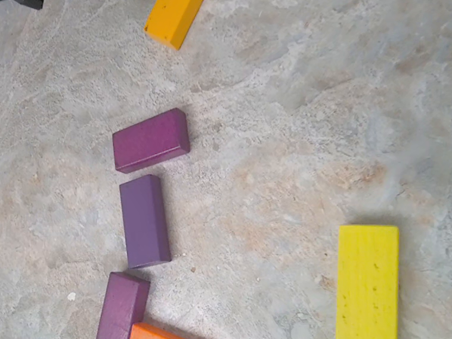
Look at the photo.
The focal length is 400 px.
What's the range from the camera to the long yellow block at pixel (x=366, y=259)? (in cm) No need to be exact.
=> approximately 22 cm
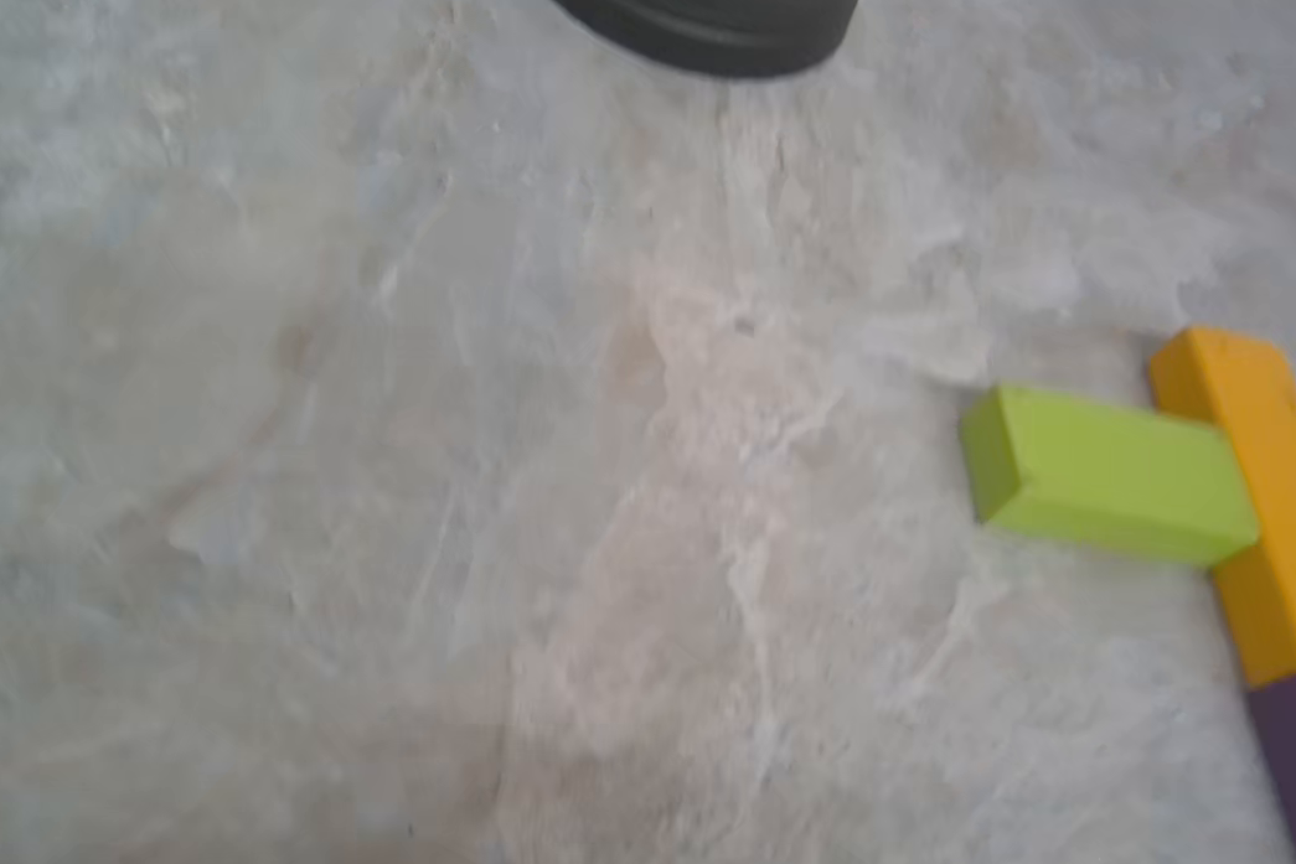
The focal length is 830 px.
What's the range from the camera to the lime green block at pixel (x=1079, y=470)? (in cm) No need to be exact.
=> approximately 19 cm
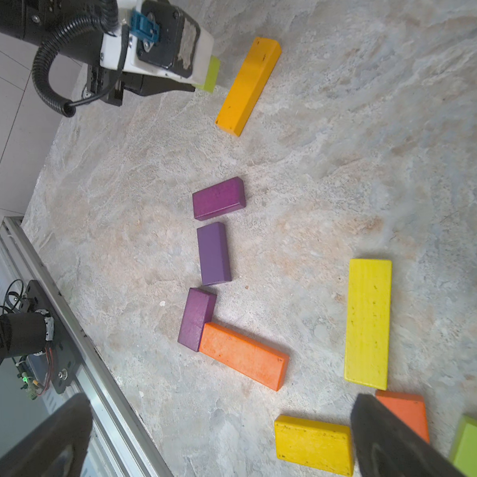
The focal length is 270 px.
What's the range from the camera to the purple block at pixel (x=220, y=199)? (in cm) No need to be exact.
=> approximately 29 cm
